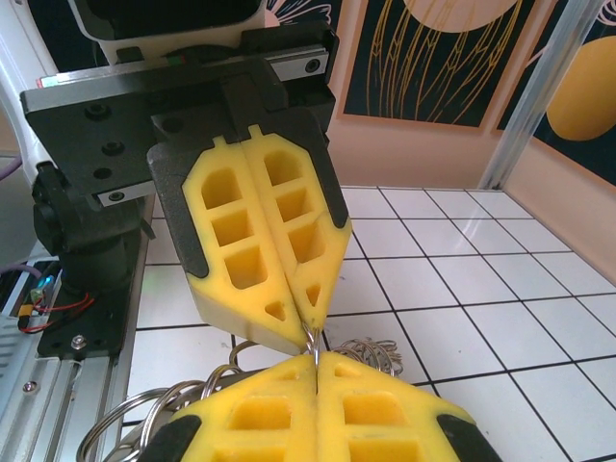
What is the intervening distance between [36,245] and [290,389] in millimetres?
508

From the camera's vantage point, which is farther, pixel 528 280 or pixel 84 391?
pixel 528 280

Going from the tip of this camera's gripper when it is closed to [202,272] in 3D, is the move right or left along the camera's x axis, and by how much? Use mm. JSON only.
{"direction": "left", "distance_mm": 30}

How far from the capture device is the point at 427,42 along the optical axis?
666 millimetres

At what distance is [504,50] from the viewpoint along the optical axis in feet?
2.316

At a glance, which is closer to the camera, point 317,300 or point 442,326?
point 317,300

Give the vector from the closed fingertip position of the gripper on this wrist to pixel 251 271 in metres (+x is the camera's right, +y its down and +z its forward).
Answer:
(-0.019, -0.023, 0.022)

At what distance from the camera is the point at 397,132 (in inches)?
29.80

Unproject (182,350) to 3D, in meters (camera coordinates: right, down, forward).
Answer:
(-0.126, 0.116, 0.380)

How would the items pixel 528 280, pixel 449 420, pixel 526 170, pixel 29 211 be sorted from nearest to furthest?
1. pixel 449 420
2. pixel 29 211
3. pixel 528 280
4. pixel 526 170

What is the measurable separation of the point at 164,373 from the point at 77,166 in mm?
289

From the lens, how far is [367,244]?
57.9cm

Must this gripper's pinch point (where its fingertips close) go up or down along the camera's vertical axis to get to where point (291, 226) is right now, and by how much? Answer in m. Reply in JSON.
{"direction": "up", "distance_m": 0.037}

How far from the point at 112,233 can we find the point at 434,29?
2.022ft

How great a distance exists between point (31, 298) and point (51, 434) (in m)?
0.151

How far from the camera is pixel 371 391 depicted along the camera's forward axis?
71 mm

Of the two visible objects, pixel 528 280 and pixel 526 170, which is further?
pixel 526 170

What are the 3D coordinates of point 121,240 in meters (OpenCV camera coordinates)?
(-0.192, 0.005, 0.390)

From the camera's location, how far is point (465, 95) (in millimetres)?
744

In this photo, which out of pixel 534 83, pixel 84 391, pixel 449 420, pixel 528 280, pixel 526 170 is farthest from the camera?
pixel 526 170

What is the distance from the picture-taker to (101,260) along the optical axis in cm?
37.5

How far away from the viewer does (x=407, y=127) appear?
2.483 feet

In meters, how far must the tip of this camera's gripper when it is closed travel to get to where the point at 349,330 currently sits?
0.357

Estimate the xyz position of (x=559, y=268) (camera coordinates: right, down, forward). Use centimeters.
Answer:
(41.1, 5.4, 61.4)

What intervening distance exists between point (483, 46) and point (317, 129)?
0.725 m

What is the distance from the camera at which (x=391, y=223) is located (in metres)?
0.639

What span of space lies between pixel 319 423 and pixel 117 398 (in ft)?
1.106
